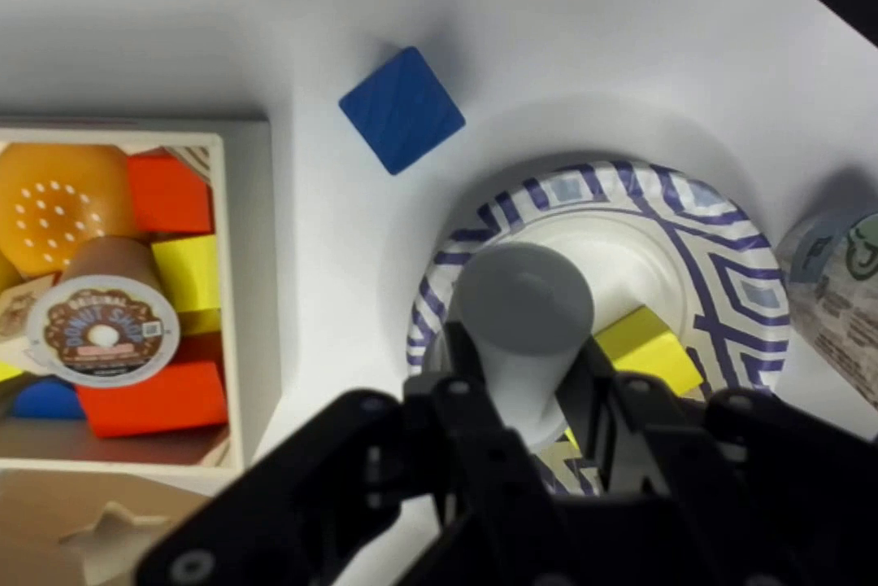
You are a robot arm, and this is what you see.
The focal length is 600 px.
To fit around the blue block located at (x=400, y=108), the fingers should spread 3.0cm.
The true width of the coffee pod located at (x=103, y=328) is 4.9cm.
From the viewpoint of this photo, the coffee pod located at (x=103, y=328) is 21.9cm away.
